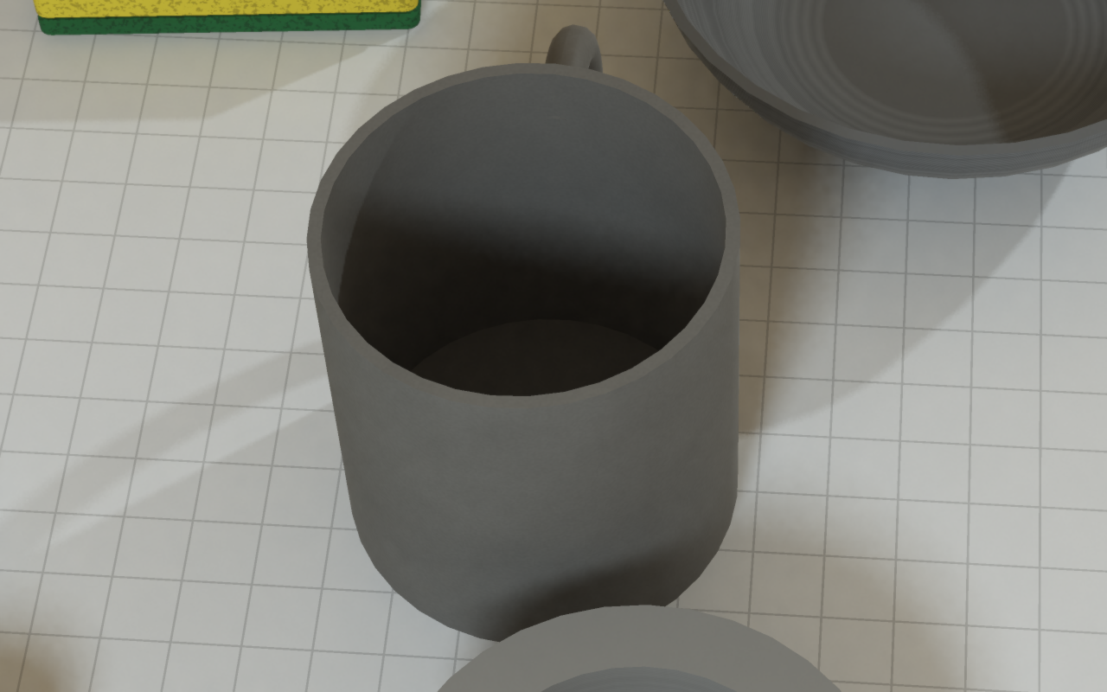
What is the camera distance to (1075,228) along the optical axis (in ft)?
2.579

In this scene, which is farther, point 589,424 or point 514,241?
point 514,241

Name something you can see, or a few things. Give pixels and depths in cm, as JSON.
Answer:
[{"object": "mug", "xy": [531, 295], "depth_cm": 76.4}]

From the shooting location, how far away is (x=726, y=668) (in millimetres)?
664

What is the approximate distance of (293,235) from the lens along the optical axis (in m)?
0.795

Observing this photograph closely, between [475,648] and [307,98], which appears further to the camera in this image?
[307,98]

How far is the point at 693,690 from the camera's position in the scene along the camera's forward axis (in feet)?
2.195

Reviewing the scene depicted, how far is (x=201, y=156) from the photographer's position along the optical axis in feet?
2.661

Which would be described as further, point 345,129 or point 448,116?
point 345,129

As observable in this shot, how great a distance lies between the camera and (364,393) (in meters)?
0.668

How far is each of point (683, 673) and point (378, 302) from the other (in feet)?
0.405

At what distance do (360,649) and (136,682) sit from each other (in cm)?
5.1

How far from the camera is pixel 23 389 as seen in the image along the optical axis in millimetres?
771

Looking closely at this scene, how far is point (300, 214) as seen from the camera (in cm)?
79.9

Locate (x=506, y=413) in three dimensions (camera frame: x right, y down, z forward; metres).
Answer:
(-0.010, 0.014, 0.648)

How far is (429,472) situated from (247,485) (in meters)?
0.091

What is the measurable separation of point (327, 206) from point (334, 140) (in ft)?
0.443

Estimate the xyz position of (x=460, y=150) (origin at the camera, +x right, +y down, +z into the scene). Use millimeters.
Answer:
(-21, -44, 714)
